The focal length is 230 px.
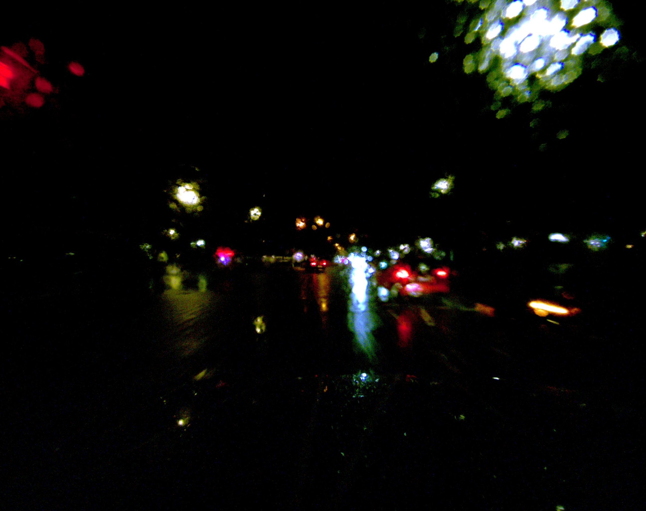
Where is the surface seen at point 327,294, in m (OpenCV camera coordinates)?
(0.16, 1.58, 9.88)

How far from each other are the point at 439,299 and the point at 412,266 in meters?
1.23

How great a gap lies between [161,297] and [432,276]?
10.8 m

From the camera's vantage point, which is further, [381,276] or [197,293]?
[197,293]

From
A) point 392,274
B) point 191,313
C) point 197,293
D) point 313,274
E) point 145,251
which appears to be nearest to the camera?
point 191,313

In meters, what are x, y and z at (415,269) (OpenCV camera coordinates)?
(2.81, 0.35, 6.97)

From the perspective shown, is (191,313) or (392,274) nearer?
(191,313)

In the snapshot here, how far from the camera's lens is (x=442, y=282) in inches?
278

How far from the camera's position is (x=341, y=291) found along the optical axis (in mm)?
10560

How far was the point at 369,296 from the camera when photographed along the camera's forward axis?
897cm

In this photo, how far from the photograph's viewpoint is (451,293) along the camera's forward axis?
7.02 m

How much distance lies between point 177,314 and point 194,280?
13738 mm

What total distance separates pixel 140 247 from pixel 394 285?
10895mm

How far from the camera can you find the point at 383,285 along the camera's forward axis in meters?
8.88

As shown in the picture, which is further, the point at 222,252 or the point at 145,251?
the point at 222,252

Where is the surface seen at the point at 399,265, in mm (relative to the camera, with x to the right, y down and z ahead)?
(2421, 243, 7320)

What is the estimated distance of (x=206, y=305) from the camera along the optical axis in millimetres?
8005

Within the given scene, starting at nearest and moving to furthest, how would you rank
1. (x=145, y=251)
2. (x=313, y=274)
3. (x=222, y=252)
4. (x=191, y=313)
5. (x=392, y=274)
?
(x=191, y=313)
(x=392, y=274)
(x=145, y=251)
(x=313, y=274)
(x=222, y=252)

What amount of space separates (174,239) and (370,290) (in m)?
71.0

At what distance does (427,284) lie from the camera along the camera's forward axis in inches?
272

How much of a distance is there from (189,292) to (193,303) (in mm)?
4334

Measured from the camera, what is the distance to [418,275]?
6.94 m

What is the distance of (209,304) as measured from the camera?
8324mm
